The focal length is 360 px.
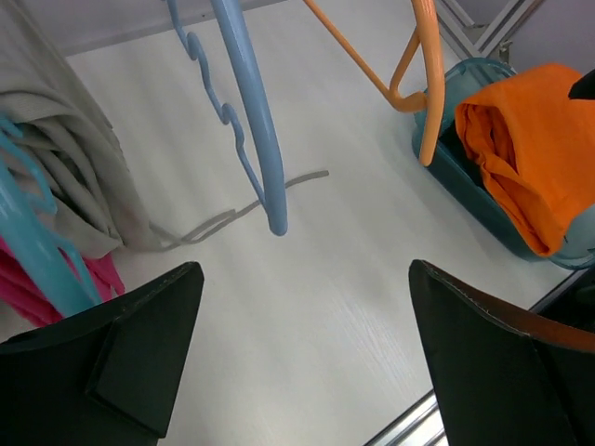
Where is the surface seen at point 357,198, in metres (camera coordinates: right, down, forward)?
(0.088, -0.040, 0.581)

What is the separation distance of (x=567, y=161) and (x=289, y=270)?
450 millimetres

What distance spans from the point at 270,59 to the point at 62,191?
48.9 cm

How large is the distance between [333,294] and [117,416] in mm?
446

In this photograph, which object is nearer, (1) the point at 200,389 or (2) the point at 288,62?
(1) the point at 200,389

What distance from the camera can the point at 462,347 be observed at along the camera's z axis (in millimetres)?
99

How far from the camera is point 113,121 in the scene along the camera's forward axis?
0.54m

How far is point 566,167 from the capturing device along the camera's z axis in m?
0.54

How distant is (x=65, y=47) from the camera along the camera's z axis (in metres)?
0.56

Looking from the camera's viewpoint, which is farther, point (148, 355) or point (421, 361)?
point (421, 361)

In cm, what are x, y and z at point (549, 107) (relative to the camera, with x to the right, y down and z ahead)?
(37.5, -17.6, 54.3)

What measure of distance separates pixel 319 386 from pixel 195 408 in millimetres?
156

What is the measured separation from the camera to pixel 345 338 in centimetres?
50.0

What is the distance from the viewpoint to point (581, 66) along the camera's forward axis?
703mm

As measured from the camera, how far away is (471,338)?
3.68 inches

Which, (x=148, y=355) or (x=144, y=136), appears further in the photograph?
(x=144, y=136)

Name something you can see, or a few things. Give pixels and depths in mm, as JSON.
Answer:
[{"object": "hanging clothes", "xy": [91, 172], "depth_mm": 259}]

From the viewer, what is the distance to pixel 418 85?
69.1cm
